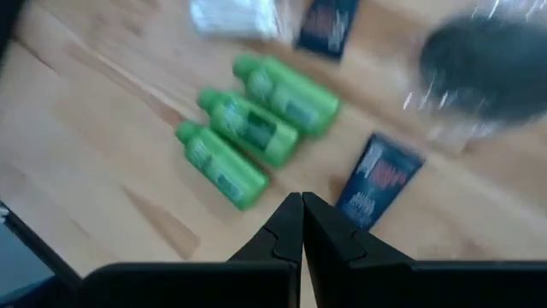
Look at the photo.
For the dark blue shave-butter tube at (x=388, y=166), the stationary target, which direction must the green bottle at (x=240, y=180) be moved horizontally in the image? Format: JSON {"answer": "right"}
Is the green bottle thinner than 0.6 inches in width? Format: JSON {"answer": false}
